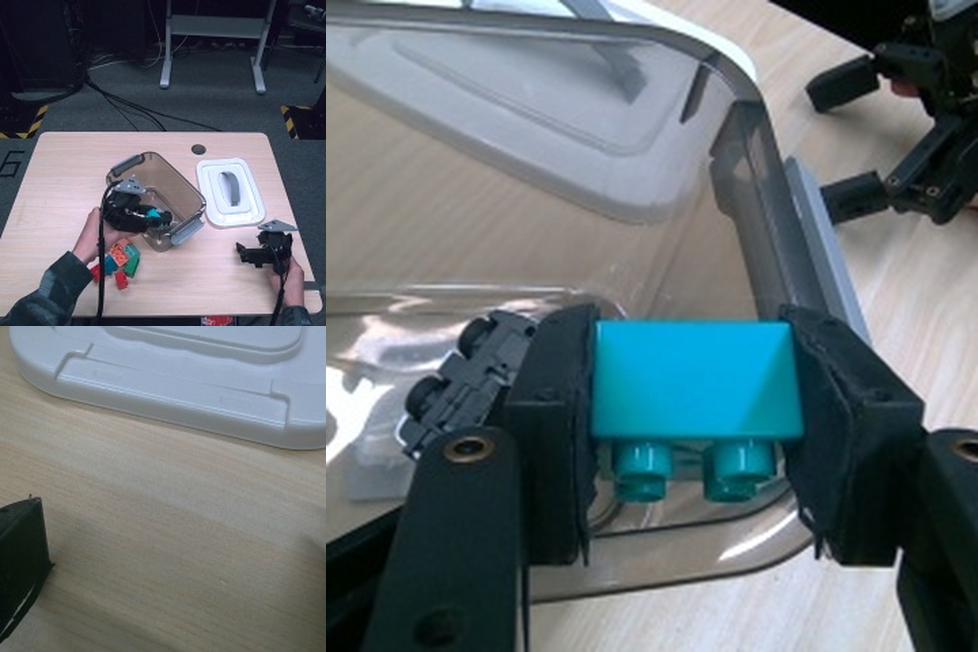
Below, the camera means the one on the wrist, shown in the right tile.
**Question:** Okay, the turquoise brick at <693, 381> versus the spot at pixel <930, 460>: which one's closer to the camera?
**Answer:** The spot at pixel <930, 460>.

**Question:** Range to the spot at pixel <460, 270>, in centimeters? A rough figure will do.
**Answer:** 28 centimeters.

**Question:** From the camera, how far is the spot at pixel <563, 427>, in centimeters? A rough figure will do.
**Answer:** 7 centimeters.

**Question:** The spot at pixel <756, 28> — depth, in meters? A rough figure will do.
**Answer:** 0.42 meters.

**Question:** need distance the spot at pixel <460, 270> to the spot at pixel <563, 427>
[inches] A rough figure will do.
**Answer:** 9 inches.

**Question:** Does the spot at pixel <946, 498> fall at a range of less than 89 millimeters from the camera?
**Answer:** Yes.

